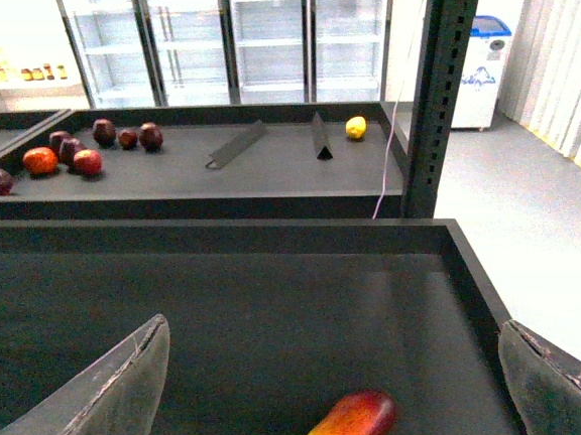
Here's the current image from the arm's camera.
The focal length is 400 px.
### Tell me the along-axis distance from the gripper's tips to the mango at x=362, y=418. Answer in cm.
22.3 cm

### How far left/right must the TCP travel to sit in line with the mango at x=362, y=418? Answer in cm.
right by 6.3 cm

